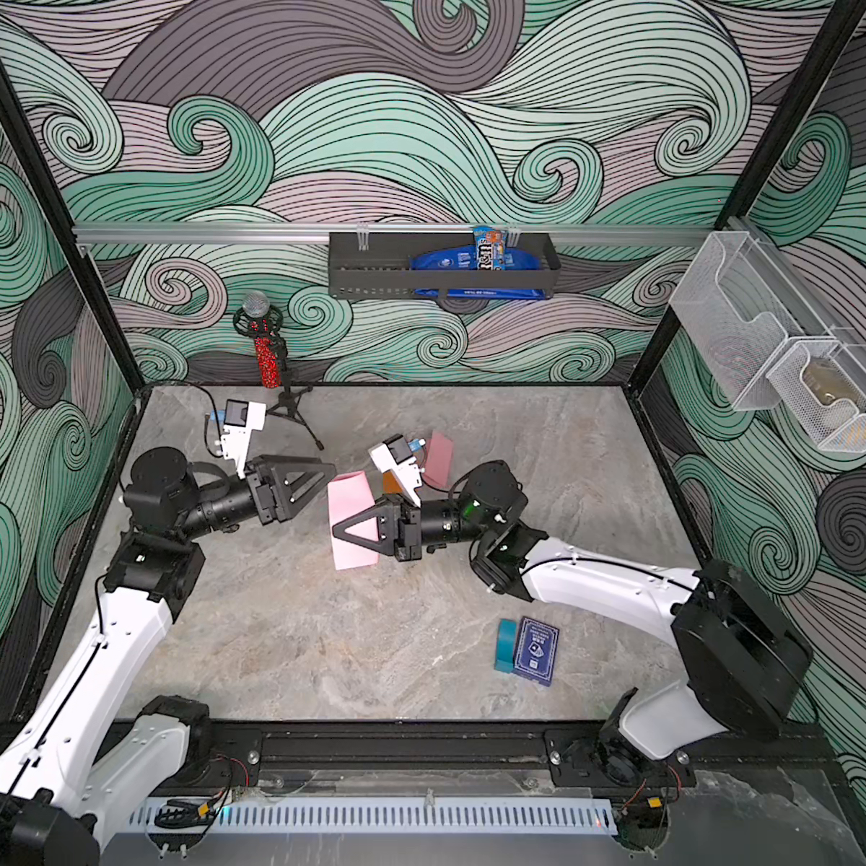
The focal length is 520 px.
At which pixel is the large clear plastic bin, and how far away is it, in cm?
(737, 313), 80.1 cm
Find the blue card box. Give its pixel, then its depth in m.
(538, 641), 0.839 m
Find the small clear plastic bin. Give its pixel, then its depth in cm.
(830, 396), 67.1 cm
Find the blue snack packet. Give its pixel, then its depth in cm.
(490, 252), 91.7 cm
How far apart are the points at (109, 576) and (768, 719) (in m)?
0.602
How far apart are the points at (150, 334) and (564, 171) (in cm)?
89.8
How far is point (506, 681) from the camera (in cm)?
81.7
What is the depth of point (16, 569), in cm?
84.4
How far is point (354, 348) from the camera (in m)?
1.197
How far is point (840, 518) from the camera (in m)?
0.750
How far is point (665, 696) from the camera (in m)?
0.560
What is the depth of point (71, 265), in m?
1.005
